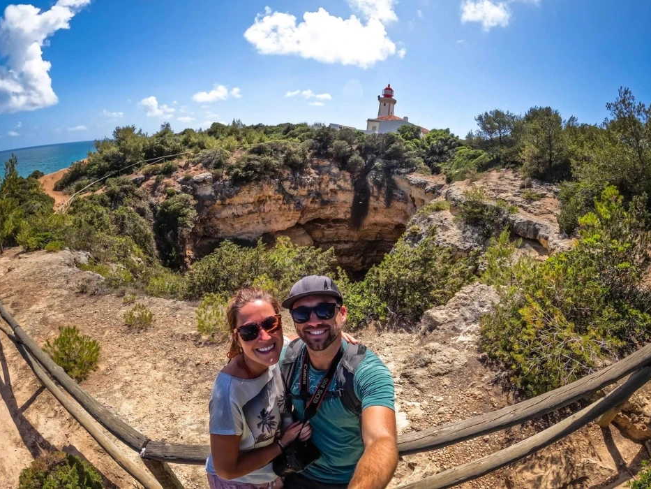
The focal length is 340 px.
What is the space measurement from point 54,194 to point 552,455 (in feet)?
73.7

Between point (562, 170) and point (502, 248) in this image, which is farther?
point (562, 170)

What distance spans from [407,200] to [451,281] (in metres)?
13.2

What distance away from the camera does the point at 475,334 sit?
16.7 ft

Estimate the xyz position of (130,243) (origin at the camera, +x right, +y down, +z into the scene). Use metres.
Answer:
(-7.42, -0.04, 12.98)

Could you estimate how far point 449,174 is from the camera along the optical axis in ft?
59.7

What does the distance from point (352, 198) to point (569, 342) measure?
17.4 metres

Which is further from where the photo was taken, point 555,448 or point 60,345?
point 60,345

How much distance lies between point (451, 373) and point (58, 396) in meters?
4.75

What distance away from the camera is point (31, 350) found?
4.48 metres

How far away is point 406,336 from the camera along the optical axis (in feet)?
19.5

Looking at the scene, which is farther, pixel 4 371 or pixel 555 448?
pixel 4 371

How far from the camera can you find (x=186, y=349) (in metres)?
5.86

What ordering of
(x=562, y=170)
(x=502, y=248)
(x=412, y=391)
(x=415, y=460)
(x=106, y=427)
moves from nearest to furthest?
(x=106, y=427)
(x=415, y=460)
(x=412, y=391)
(x=502, y=248)
(x=562, y=170)

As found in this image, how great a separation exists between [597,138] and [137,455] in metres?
14.2

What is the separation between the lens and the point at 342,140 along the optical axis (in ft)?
72.3

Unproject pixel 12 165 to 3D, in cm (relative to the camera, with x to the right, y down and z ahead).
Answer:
(-930, -235, 1014)

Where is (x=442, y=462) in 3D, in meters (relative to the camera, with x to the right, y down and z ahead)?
(1.15, 2.13, 3.35)

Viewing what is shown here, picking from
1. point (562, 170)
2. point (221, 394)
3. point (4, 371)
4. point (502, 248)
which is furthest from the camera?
point (562, 170)

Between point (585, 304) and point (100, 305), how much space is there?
8.47 meters

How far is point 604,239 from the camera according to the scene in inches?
179

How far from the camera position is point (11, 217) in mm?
10005

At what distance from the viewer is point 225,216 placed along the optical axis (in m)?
18.4
